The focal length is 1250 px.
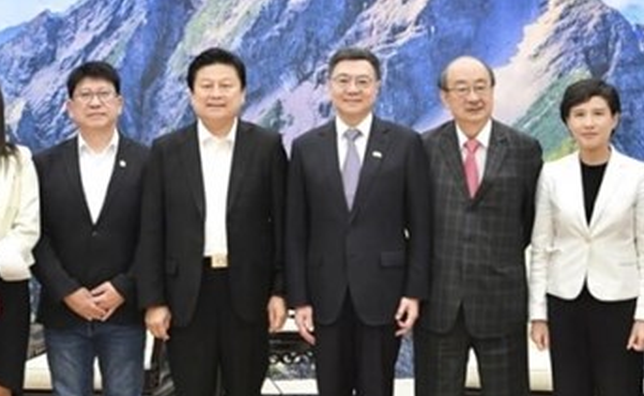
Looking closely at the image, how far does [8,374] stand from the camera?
12.4ft

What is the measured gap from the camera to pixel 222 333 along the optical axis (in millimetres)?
3916

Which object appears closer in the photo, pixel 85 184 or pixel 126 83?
pixel 85 184

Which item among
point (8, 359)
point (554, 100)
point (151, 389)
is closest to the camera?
point (8, 359)

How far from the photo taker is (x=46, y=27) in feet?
26.9

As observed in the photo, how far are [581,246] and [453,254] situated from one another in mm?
387

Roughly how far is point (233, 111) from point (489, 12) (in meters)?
4.86

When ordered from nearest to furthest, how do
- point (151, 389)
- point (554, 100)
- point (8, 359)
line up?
1. point (8, 359)
2. point (151, 389)
3. point (554, 100)

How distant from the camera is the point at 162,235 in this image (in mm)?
3912

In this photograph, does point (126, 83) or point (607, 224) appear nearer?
point (607, 224)

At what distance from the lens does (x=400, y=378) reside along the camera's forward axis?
26.5 feet

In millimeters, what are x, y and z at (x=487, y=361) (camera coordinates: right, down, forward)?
(525, 521, 4002)

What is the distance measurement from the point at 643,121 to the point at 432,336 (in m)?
4.86

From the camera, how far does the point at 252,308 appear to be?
388 cm

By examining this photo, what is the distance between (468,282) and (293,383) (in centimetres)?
377

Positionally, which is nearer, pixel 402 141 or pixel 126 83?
pixel 402 141

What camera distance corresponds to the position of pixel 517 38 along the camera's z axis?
8.44 m

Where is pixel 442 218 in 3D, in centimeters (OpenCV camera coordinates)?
(38, 7, 397)

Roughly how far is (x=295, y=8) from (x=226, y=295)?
194 inches

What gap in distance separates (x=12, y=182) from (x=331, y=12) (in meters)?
5.05

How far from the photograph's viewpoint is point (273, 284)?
13.1 ft

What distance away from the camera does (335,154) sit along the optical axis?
3.91 metres

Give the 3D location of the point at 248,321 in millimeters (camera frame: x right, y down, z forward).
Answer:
(-229, 387, 3893)
